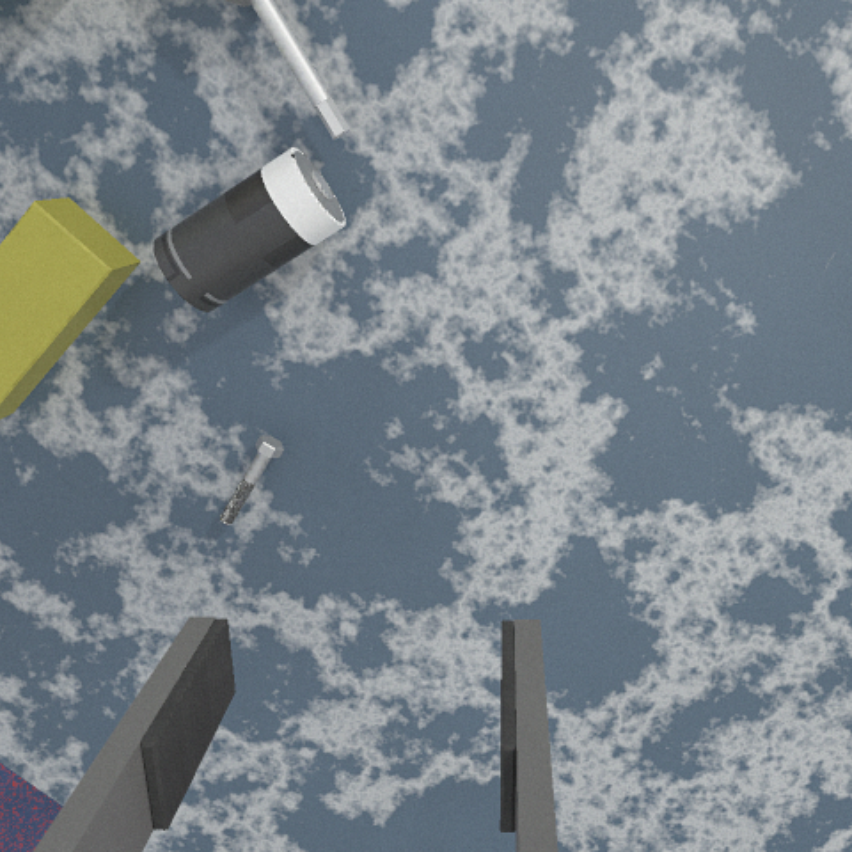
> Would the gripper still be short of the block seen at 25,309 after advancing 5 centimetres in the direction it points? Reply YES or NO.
YES
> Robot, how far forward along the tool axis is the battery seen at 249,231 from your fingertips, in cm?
About 11.2 centimetres
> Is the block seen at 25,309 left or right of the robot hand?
Left
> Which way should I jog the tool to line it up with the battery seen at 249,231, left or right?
Left
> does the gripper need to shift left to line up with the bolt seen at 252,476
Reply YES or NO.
YES
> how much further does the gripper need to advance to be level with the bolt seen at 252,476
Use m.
About 0.132 metres
